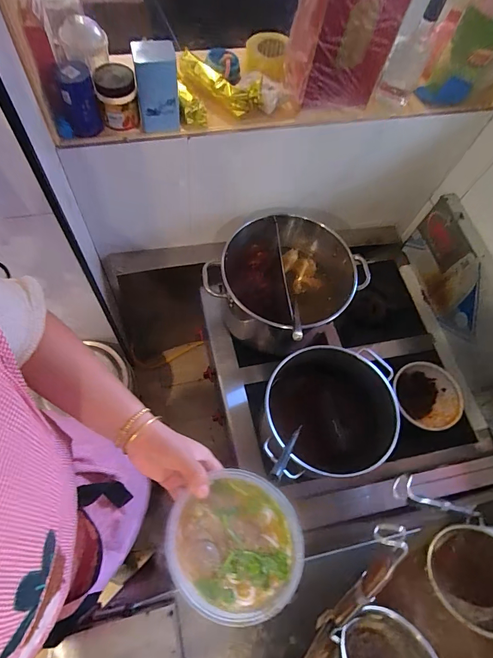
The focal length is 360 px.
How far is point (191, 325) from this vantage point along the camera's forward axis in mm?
1217

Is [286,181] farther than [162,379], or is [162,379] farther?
[162,379]

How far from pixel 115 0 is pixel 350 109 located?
2.820ft

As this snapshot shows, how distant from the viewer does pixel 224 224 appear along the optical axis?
1065 millimetres

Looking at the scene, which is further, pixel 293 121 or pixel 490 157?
pixel 490 157

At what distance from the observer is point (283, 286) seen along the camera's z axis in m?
1.060

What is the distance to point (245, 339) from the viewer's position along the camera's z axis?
105.9cm

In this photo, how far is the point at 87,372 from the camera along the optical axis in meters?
0.412

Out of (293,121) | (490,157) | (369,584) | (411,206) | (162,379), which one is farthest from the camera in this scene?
(162,379)

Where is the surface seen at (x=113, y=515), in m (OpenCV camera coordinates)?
(-0.239, 0.333, 0.596)

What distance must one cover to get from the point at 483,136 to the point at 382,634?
1037 millimetres

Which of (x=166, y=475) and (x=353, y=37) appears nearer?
(x=166, y=475)

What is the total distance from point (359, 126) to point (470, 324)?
602 millimetres

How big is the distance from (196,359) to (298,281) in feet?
1.964

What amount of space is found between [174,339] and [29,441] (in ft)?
3.374

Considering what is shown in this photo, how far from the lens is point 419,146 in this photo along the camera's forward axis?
0.946 m

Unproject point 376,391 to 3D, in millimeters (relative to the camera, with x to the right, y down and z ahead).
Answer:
(316, 160, 907)

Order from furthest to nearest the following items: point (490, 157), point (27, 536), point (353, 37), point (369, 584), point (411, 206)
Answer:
point (411, 206) > point (490, 157) > point (353, 37) > point (369, 584) > point (27, 536)

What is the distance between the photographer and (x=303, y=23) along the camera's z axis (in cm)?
71.3

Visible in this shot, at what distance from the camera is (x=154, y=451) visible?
40.4 centimetres

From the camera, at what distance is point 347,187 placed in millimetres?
1035

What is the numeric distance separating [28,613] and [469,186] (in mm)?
1224

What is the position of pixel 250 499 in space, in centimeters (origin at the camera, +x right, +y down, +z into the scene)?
(0.3, 19.7, 39.6)
